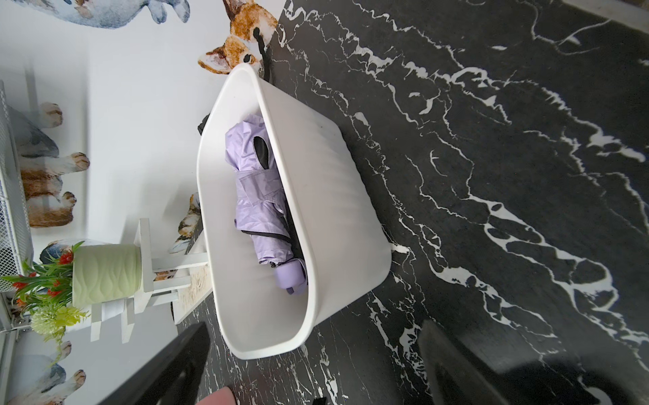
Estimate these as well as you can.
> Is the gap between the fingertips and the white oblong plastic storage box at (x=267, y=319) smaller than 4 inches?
Nope.
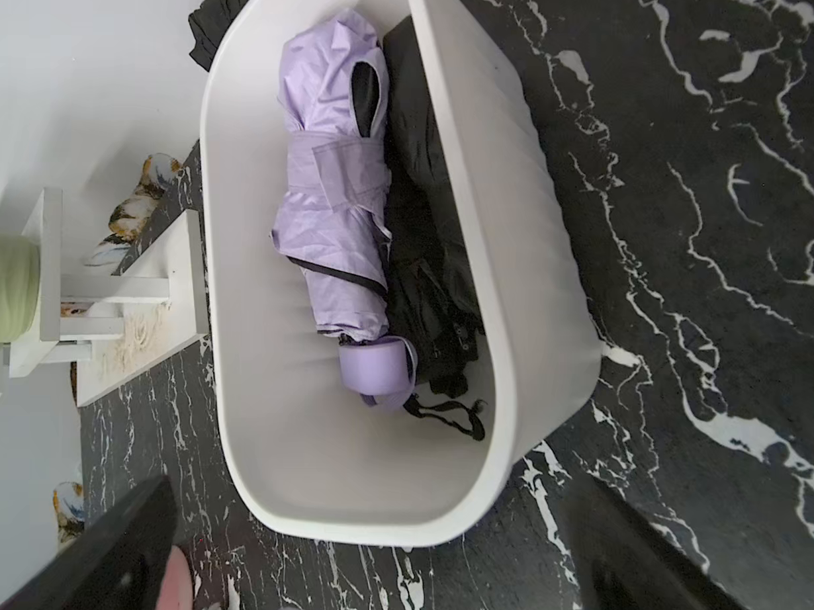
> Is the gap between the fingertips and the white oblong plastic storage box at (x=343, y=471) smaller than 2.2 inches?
Nope.
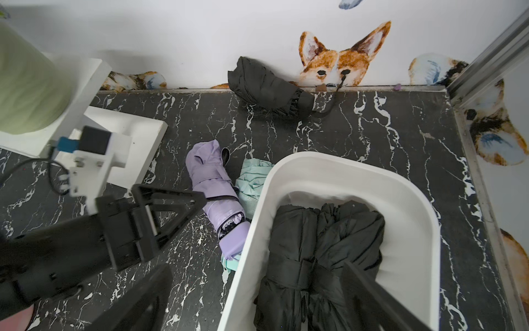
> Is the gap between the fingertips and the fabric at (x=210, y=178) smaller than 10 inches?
Yep.
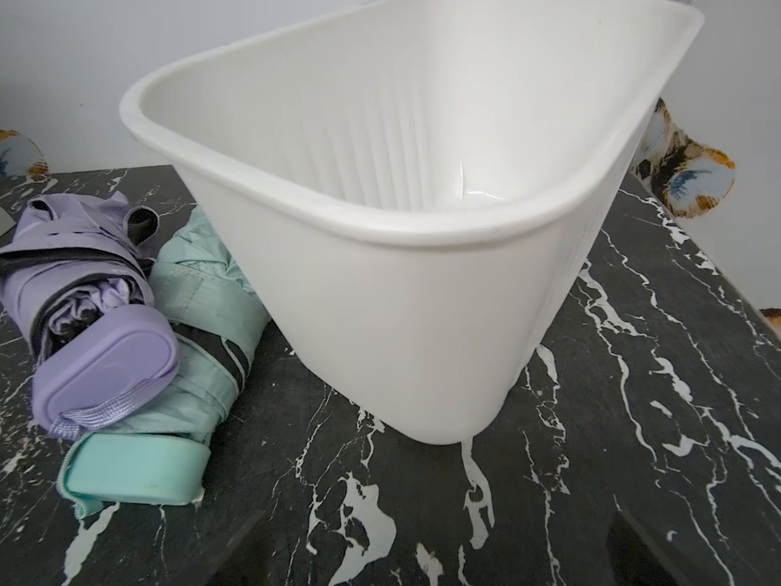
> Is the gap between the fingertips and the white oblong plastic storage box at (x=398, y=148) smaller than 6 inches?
Nope.
